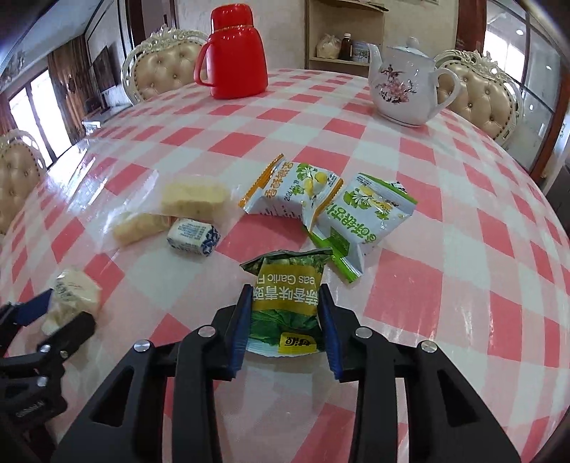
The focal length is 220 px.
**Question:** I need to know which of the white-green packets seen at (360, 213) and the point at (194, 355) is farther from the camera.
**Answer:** I think the white-green packets seen at (360, 213).

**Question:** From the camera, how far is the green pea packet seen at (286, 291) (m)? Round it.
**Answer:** The green pea packet seen at (286, 291) sits about 0.11 metres away.

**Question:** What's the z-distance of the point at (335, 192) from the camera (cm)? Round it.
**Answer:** I'd say 17 centimetres.

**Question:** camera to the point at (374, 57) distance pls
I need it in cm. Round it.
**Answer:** Its depth is about 28 centimetres.

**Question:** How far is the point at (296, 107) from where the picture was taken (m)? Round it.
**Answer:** The point at (296, 107) sits about 0.34 metres away.

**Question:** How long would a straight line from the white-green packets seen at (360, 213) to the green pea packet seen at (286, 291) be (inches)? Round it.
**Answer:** Just about 3 inches.

